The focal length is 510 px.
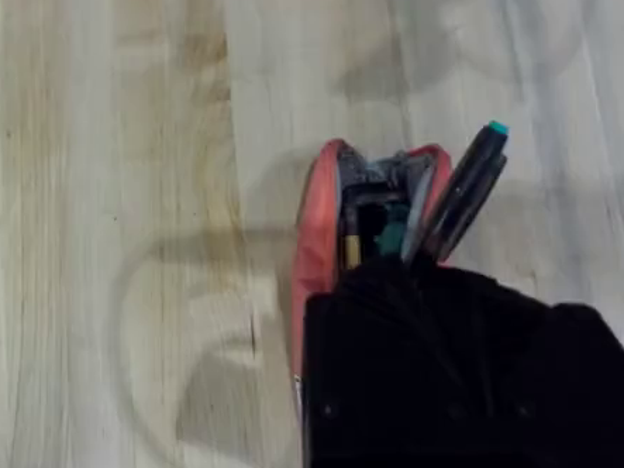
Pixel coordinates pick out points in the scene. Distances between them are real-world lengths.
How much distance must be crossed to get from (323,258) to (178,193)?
5.63 inches

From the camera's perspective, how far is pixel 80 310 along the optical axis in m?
0.378

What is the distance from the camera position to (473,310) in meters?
0.164

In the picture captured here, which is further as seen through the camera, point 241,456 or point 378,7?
point 378,7

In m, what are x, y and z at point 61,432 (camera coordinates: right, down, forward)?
(-0.183, 0.144, 0.366)

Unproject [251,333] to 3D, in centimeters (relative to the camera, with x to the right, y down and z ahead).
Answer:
(-4.5, 7.3, 37.7)

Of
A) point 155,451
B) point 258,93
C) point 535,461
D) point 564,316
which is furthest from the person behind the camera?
point 258,93

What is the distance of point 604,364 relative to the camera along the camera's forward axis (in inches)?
5.51

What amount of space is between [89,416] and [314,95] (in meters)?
0.295

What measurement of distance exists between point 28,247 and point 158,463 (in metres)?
0.188

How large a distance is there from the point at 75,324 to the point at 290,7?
0.299m

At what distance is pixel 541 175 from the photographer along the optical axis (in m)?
0.397

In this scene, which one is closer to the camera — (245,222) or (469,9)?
(245,222)

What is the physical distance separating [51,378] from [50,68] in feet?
0.796

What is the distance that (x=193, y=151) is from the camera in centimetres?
39.6

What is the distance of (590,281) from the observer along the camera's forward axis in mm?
386

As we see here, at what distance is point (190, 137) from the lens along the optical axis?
1.305 ft

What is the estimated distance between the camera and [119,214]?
389mm

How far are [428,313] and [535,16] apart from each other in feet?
1.151

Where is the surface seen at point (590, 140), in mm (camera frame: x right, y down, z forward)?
(213, -72, 401)

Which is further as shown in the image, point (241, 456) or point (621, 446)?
point (241, 456)

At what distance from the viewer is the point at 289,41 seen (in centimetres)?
41.0

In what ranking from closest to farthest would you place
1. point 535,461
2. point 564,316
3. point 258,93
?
point 535,461
point 564,316
point 258,93
